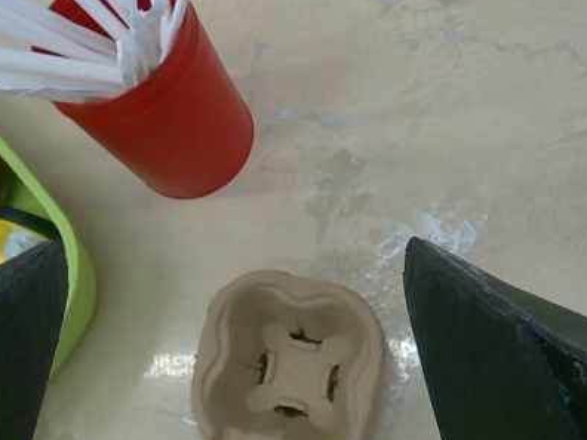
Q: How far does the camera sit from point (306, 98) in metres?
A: ~0.468 meters
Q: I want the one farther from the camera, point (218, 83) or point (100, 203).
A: point (100, 203)
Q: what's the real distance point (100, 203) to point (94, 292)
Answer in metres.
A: ~0.090 meters
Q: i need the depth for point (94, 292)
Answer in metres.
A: ~0.415 meters
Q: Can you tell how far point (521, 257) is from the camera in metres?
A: ~0.399 meters
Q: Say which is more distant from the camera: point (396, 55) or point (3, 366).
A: point (396, 55)
